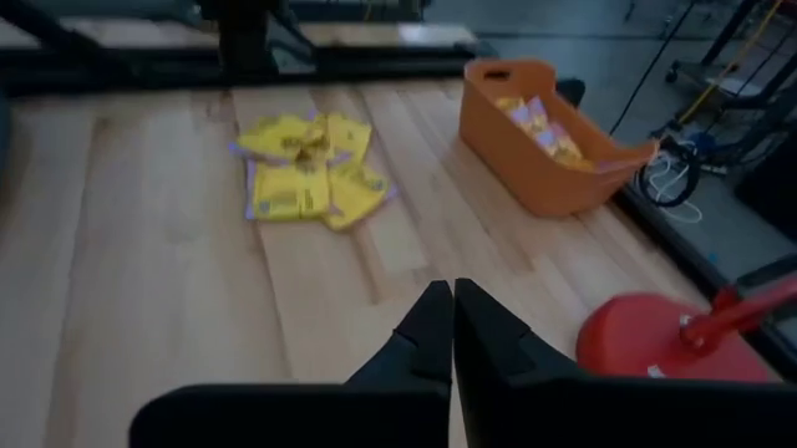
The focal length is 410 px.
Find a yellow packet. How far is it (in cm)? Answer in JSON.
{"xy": [361, 187], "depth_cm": 39.5}
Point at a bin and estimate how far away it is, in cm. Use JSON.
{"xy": [557, 191], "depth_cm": 39.1}
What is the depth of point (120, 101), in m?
0.438
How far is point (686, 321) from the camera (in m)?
0.280
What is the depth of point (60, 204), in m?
0.335
